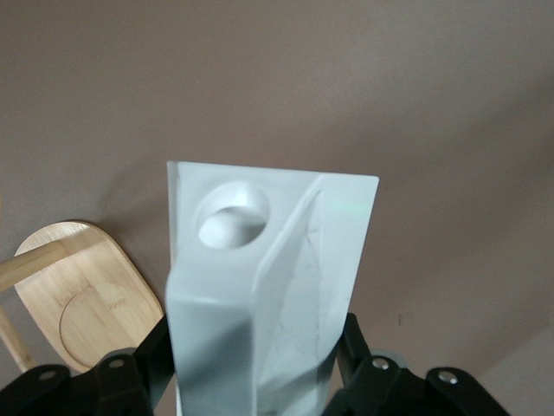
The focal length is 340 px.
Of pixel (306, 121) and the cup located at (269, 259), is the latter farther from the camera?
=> No
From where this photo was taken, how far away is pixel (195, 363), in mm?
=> 122 millimeters
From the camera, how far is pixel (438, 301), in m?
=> 0.536 meters
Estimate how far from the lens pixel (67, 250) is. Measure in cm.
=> 41.5 centimeters
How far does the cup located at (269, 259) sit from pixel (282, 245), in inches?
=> 0.3 inches
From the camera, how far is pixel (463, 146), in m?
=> 0.514 meters
